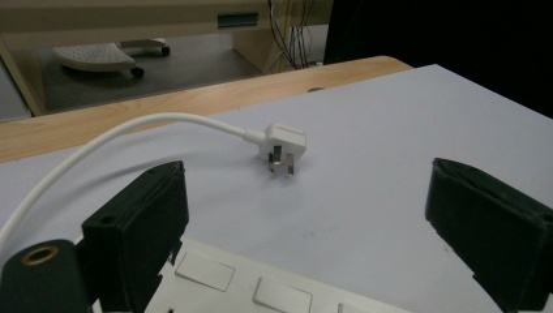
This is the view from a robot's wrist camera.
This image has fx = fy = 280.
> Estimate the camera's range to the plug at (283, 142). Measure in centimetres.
23.3 centimetres.
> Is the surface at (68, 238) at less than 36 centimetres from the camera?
Yes.
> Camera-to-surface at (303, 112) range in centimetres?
33.1 centimetres.
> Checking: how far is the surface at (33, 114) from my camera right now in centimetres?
116.1 centimetres.
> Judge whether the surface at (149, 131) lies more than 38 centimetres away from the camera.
No.
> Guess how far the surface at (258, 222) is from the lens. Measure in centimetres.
21.1 centimetres.
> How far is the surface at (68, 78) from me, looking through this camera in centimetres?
152.7 centimetres.
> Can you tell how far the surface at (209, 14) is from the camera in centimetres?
126.7 centimetres.
